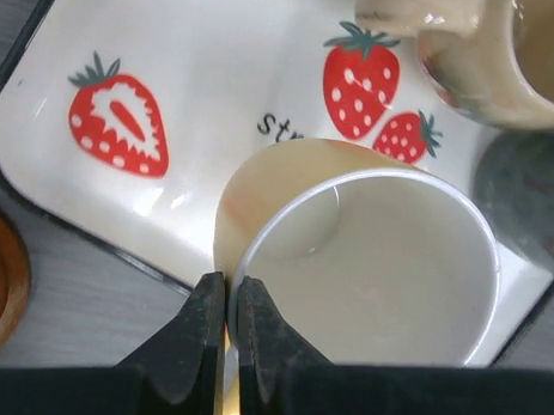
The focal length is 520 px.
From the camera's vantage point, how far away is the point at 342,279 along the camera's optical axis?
0.668 ft

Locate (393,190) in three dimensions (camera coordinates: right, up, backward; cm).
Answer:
(4.0, 0.6, -18.4)

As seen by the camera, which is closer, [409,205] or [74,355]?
[409,205]

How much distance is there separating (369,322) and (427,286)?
2.5cm

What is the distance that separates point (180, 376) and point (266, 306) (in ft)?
0.130

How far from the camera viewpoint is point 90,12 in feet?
0.813

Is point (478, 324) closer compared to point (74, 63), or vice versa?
point (478, 324)

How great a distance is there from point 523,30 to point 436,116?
0.064 metres

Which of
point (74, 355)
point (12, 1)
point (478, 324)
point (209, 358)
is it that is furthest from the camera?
point (74, 355)

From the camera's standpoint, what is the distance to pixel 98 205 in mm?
272

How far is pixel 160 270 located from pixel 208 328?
8.08 inches

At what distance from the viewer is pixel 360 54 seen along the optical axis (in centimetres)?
29.2

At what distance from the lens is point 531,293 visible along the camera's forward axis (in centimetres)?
36.1

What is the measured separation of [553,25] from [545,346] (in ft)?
0.753

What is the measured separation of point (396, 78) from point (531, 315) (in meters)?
0.188

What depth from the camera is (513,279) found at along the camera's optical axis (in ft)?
1.176

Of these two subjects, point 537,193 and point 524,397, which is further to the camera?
point 537,193

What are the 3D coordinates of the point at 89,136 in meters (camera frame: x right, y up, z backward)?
(-0.098, 0.037, -0.263)

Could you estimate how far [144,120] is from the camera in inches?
10.59

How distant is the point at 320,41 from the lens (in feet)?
0.932

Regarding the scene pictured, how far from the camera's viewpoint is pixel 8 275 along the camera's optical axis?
26.3 cm

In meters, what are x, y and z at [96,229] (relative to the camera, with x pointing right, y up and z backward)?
(-0.098, -0.012, -0.272)

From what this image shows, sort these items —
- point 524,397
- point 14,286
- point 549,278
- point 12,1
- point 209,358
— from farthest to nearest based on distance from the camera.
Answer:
1. point 549,278
2. point 14,286
3. point 12,1
4. point 209,358
5. point 524,397
